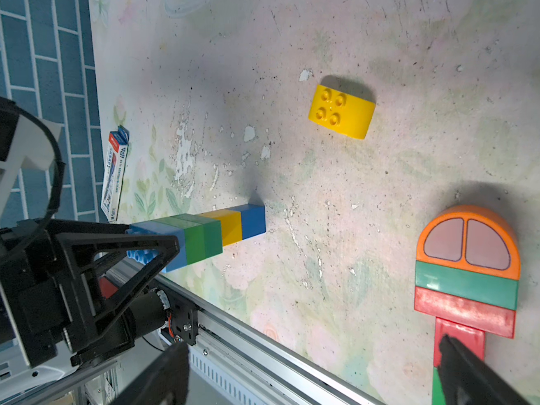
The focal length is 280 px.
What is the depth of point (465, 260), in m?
0.19
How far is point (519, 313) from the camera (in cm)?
19.9
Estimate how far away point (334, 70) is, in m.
0.27
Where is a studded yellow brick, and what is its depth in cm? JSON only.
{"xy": [340, 111], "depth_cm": 24.7}
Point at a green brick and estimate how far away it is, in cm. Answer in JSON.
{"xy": [491, 290], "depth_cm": 18.0}
